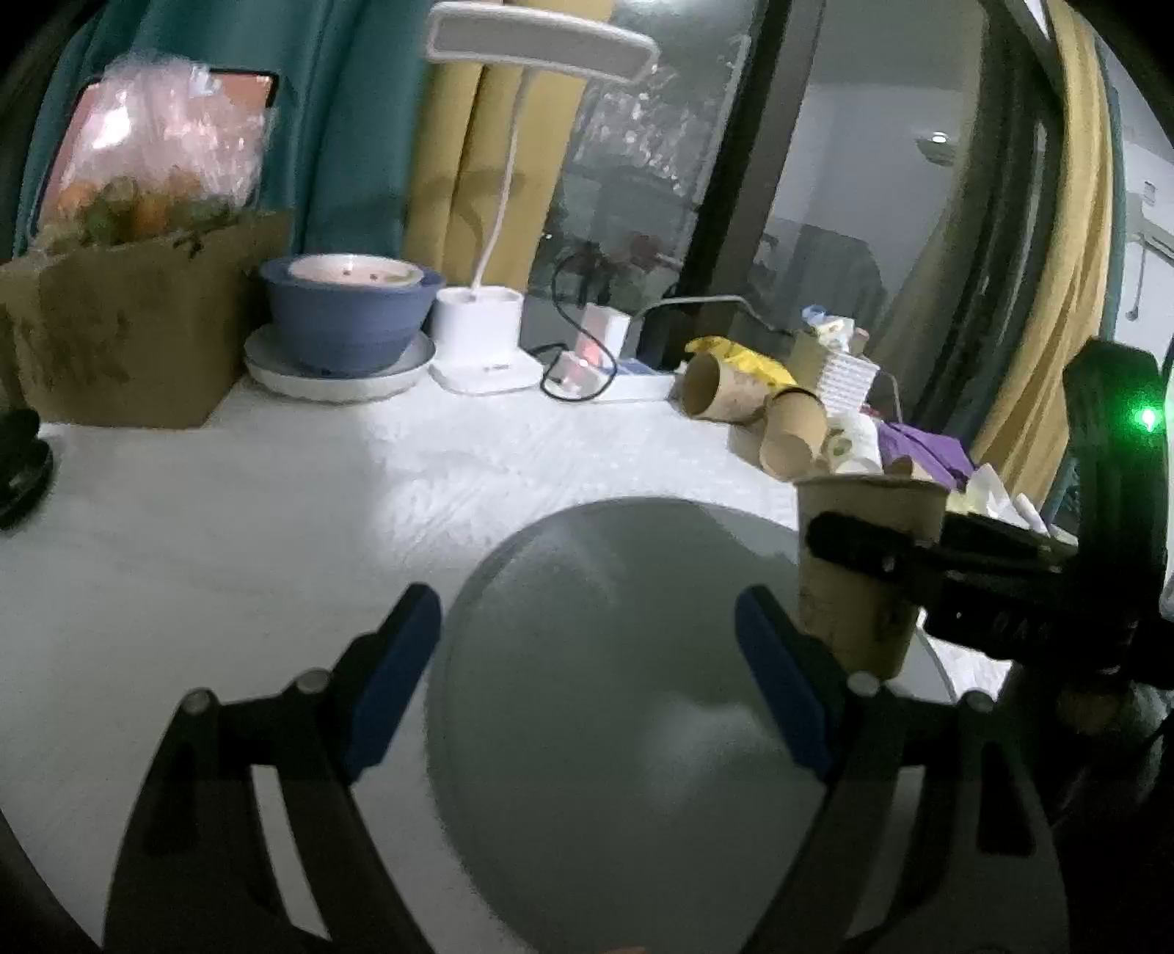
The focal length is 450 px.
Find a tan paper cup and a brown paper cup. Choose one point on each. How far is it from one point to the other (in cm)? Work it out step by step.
Tan paper cup: at (797, 415), depth ≈ 39.7 cm
Brown paper cup: at (715, 392), depth ≈ 45.9 cm
Offset across the image ≈ 7.2 cm
Depth offset = 45.9 - 39.7 = 6.2 cm
Straight-line distance = √(offset across the image² + depth offset²) = √(7.2² + 6.2²) = 9.5 cm
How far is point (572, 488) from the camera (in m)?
0.30
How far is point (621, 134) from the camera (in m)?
0.46
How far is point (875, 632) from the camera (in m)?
0.14
